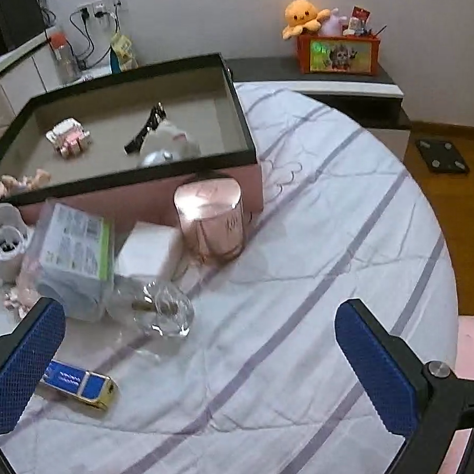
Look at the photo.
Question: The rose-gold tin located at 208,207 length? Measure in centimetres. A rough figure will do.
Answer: Approximately 6 cm.

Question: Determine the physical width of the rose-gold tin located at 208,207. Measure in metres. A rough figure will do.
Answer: About 0.04 m, judging by the image.

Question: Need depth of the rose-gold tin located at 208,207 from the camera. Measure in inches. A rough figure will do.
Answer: That's 8 in.

